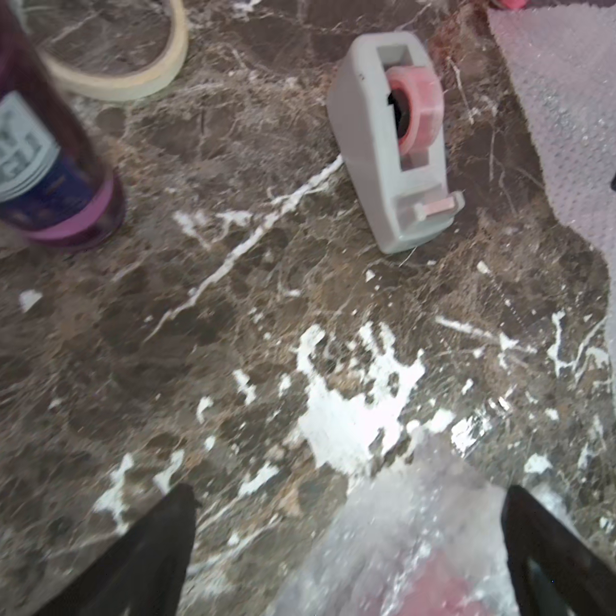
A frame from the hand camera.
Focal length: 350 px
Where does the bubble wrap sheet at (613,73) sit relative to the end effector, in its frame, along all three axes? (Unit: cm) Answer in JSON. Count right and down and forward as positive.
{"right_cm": 26.3, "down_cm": -12.8, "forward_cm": 33.8}
